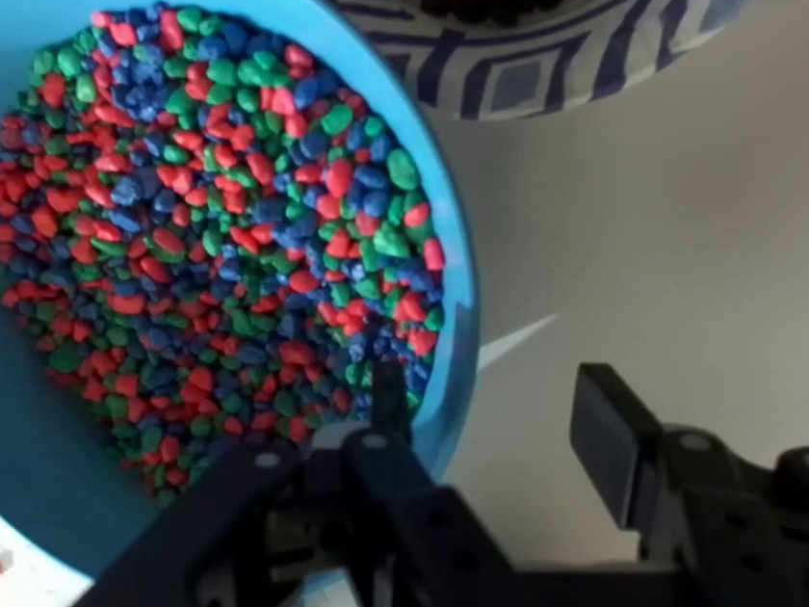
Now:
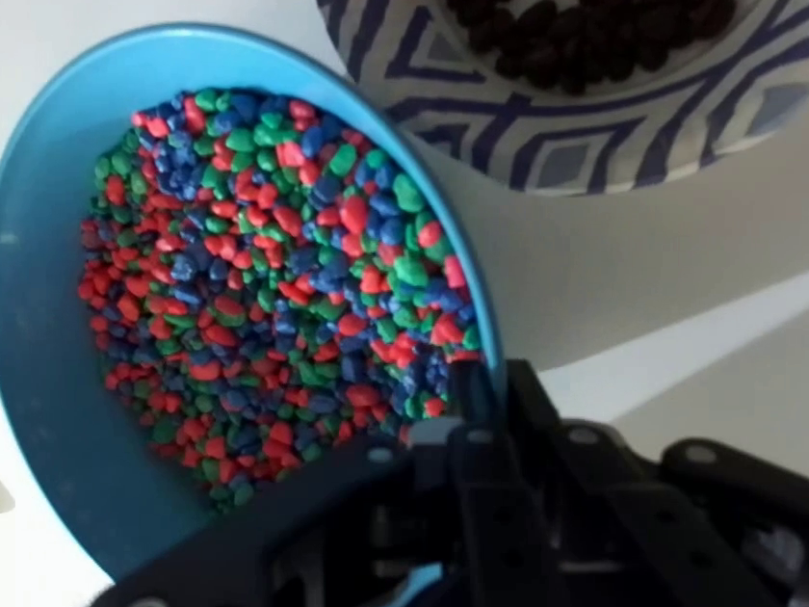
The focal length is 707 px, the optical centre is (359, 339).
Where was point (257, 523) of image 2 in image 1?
on the gripper
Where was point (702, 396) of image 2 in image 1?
[650, 280]
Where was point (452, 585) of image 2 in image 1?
on the gripper
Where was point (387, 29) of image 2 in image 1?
out of view
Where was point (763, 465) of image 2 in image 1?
on the gripper
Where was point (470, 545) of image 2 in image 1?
on the gripper
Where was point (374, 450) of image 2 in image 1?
on the gripper
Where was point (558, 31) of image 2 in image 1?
out of view
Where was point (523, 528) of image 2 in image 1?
on the gripper
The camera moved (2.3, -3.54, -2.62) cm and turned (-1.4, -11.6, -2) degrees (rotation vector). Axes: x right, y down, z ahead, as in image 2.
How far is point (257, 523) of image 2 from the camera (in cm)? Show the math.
Match in image 1: it moves with the camera, so can't triangulate
Depth by eye: about 10.3 cm
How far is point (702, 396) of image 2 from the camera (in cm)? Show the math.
Match in image 1: (650, 280)
Lens distortion: small
With the camera's turn undone = (650, 280) rotated by (1.4, 11.6, 2) degrees = (839, 269)
Parallax in x = 839 - 702 = 137 px
Pixels from centre = 839 - 359 = 480 px
Depth = (focal length * move right - pixels from centre * move ahead) / parallax = (707 * 2.3 - 480 * (-2.62)) / 137 = (1626.1 - (-1257.6)) / 137 = 2883.7 / 137 = 21.0 cm
